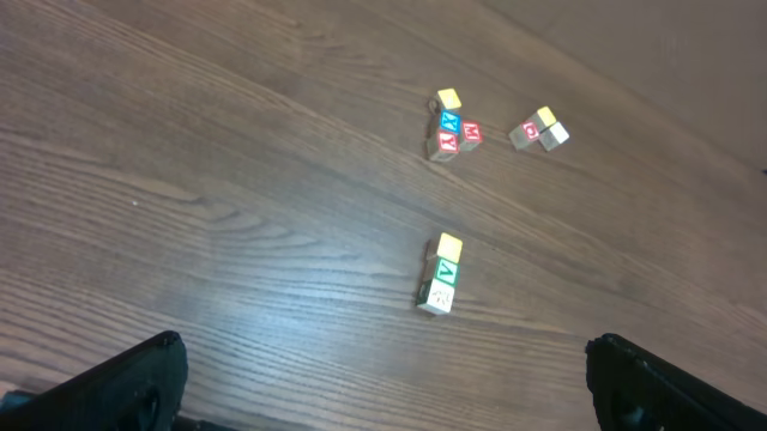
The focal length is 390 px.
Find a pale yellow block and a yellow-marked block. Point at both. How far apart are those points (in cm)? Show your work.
Pale yellow block: pixel (448, 96), depth ≈ 54.6 cm
Yellow-marked block: pixel (446, 247), depth ≈ 46.7 cm
Difference across the image ≈ 20.6 cm
Depth difference = 54.6 − 46.7 = 7.9 cm
Distance = √(difference across the image² + depth difference²) = √(20.6² + 7.9²) = 22.1 cm
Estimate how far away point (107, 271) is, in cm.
35.6
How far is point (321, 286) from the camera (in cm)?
42.8
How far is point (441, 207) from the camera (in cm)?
52.2
